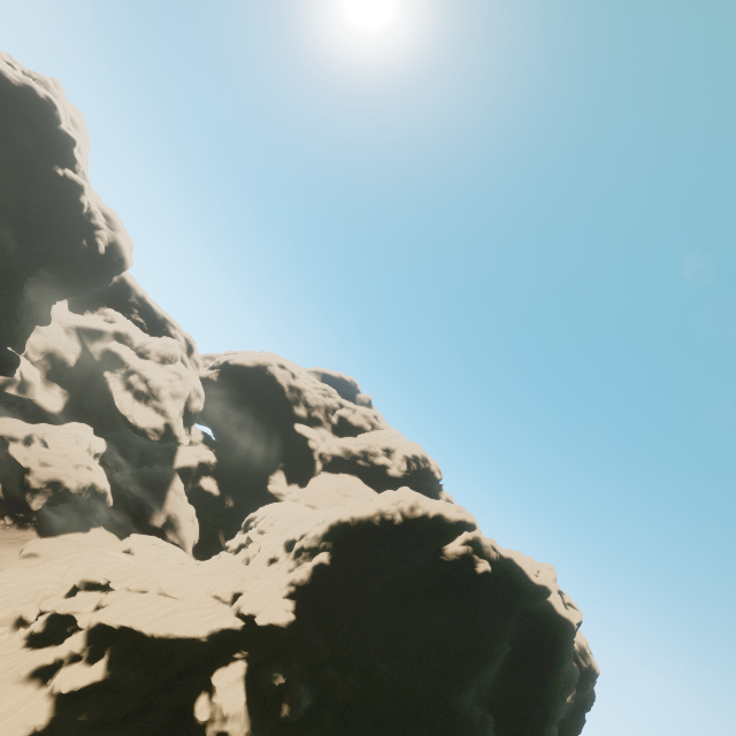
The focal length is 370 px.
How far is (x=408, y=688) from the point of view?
117ft

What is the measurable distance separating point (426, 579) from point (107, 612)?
89.2 feet

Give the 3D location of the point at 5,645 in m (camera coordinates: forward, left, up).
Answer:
(31.28, 30.84, -23.61)

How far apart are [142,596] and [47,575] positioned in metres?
14.0

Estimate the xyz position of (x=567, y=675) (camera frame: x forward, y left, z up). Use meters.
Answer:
(43.38, -23.52, -36.26)

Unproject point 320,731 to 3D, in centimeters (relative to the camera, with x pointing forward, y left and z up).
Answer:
(3088, 400, -3054)

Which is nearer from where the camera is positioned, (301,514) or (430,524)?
(430,524)

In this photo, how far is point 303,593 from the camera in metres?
35.7

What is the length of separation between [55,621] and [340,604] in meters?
25.3

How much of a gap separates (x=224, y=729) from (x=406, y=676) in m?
17.3

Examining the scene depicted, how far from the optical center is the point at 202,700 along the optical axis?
90.8ft

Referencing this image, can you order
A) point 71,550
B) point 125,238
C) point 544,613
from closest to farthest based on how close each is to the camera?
point 544,613
point 71,550
point 125,238

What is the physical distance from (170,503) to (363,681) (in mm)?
56403

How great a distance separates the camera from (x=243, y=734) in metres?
27.1

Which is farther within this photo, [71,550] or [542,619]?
[71,550]

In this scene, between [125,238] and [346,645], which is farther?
[125,238]

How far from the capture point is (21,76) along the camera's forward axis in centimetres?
5016

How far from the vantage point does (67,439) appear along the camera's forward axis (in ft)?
193

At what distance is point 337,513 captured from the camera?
128 feet

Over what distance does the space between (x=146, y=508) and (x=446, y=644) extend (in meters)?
60.8

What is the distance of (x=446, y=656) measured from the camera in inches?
1358

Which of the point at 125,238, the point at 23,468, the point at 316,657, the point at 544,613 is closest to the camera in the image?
the point at 316,657

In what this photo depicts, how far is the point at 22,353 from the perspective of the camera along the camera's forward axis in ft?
196
